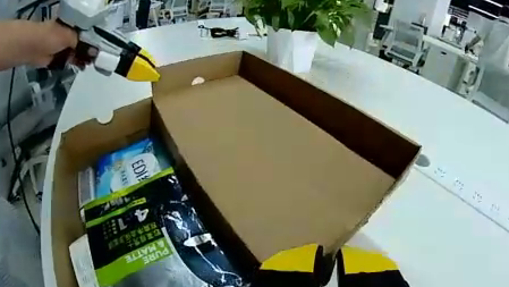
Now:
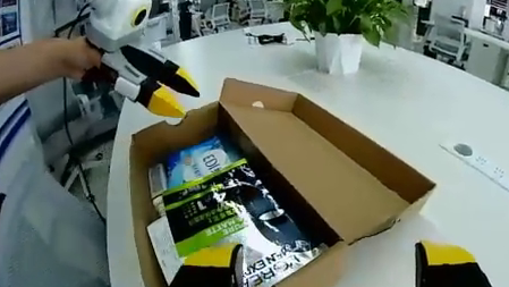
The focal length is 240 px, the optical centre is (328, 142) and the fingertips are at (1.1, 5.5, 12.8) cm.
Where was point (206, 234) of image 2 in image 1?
[126, 261]
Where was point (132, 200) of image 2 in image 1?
[52, 213]
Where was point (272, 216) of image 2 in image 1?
[199, 241]
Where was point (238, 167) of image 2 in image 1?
[165, 177]
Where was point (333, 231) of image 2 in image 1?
[256, 260]
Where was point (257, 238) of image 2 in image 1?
[181, 270]
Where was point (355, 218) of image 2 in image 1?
[287, 235]
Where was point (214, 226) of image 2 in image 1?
[134, 251]
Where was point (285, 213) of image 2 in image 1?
[211, 239]
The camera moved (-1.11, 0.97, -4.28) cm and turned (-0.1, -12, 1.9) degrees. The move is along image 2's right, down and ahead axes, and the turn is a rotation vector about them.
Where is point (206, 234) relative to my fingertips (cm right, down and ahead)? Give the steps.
In image 1: (126, 261)
Lens distortion: too large to triangulate
Estimated depth ~ 18.6 cm
Right of the camera ~ -11.1 cm
Down from the camera ~ 8.4 cm
Offset = (right, down, depth) - fingertips = (-11.1, 8.4, 18.6) - (1.1, 5.5, 12.8) = (-12.2, 2.9, 5.8) cm
Between the fingers? no
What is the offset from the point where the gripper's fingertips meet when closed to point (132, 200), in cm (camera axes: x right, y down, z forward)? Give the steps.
In image 1: (52, 213)
Lens distortion: too large to triangulate
Estimated depth ~ 17.5 cm
Right of the camera ~ -19.8 cm
Down from the camera ~ 5.8 cm
Offset = (right, down, depth) - fingertips = (-19.8, 5.8, 17.5) - (1.1, 5.5, 12.8) = (-20.9, 0.3, 4.7) cm
Between the fingers? no
